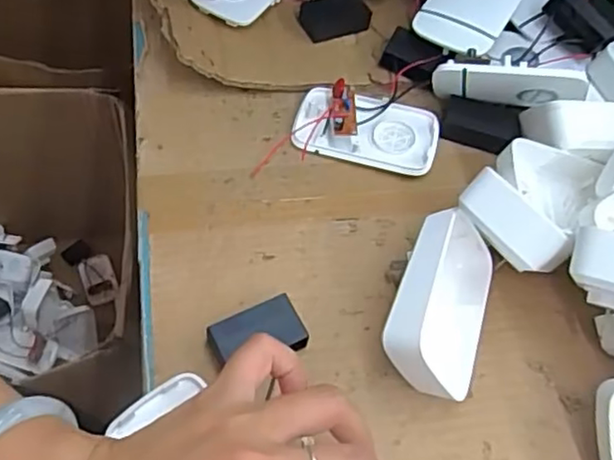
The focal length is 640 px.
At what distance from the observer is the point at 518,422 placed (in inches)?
14.05

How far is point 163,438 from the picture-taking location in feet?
0.84

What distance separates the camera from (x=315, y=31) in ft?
1.61

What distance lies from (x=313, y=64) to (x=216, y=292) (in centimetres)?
19.5

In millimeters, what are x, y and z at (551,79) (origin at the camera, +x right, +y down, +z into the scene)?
(156, -97, 414)

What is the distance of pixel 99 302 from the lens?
1.16 metres

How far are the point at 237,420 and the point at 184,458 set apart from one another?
25 millimetres

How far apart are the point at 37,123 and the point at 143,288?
2.262 feet

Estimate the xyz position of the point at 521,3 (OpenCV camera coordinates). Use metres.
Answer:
(0.157, -0.167, 0.470)

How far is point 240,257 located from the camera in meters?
0.39

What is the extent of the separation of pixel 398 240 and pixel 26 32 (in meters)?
1.13

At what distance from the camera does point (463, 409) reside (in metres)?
0.36

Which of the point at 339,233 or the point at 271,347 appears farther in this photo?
the point at 339,233

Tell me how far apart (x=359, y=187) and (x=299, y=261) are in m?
0.07

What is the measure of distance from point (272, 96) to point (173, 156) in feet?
0.28

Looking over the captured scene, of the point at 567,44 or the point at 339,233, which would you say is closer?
the point at 339,233

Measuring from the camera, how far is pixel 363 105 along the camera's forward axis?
0.45 meters

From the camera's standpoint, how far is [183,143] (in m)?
0.43

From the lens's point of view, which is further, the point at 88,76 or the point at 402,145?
the point at 88,76

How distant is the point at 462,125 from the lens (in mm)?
448

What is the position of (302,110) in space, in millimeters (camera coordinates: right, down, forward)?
(-4, -83, 442)

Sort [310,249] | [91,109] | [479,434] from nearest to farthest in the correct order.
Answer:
[479,434]
[310,249]
[91,109]

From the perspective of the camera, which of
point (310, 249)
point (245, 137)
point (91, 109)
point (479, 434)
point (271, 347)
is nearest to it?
point (271, 347)
